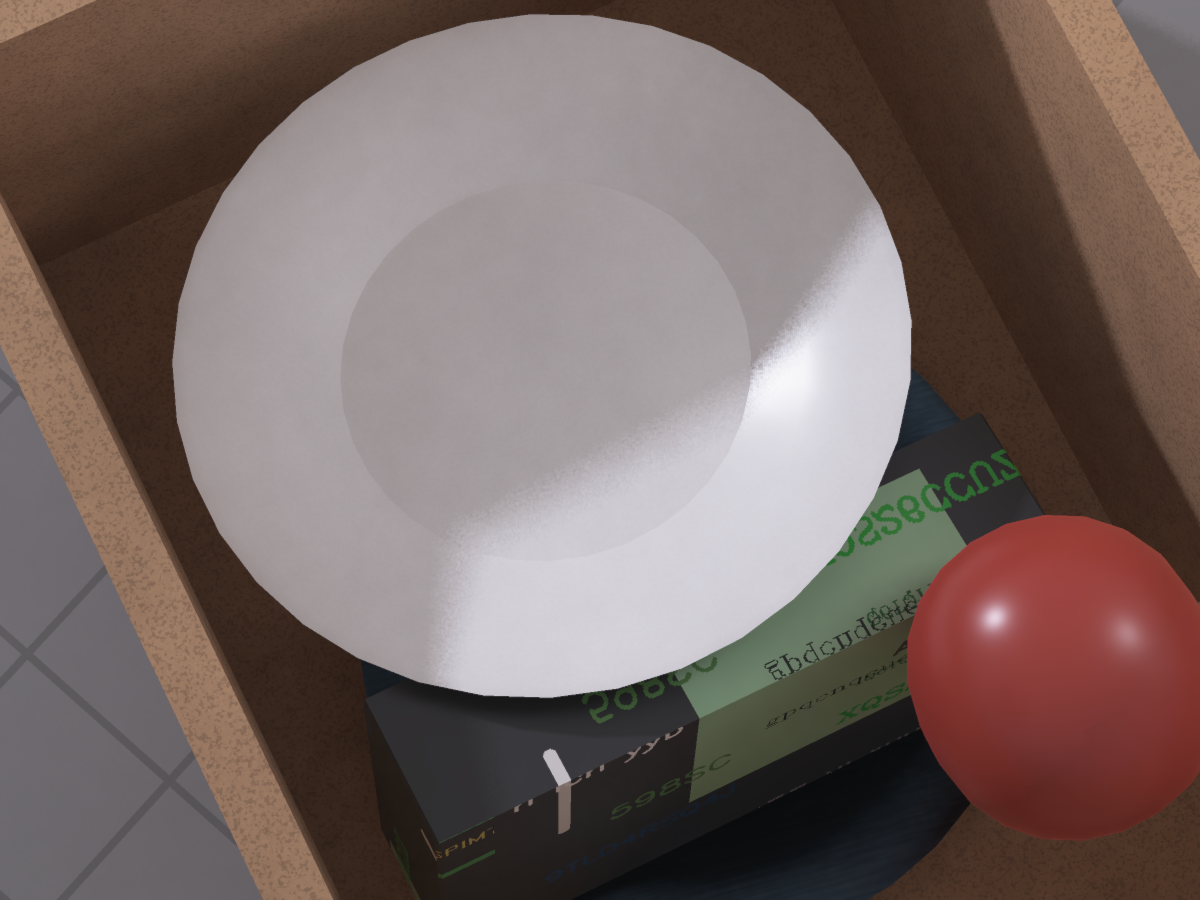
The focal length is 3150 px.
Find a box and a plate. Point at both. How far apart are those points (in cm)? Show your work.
Box: at (690, 726), depth: about 73.4 cm
Plate: at (542, 355), depth: about 77.4 cm
Offset in the image plane: about 9.5 cm
Depth offset = 77.4 - 73.4 = 4.0 cm
Distance = sqrt(offset in the image plane^2 + depth offset^2) = sqrt(9.5^2 + 4.0^2) = 10.3 cm
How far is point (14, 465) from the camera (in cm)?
86.0
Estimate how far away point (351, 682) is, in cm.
84.8
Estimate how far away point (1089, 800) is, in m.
0.696
